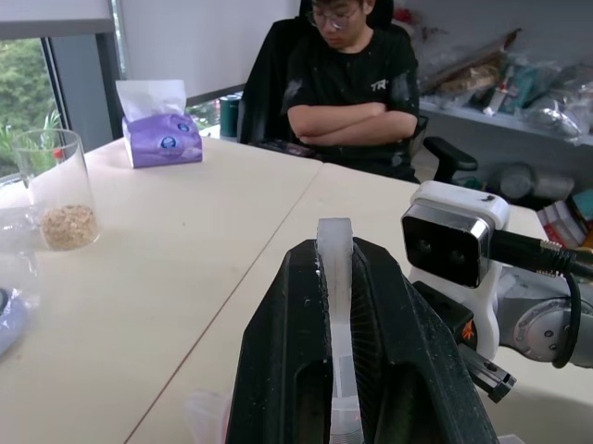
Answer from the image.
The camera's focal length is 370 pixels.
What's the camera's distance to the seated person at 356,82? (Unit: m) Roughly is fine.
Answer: 1.11 m
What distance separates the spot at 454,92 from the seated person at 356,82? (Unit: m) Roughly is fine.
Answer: 0.53 m
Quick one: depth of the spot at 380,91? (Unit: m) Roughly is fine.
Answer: 1.11 m
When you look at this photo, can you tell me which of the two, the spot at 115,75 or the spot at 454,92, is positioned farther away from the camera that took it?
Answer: the spot at 454,92
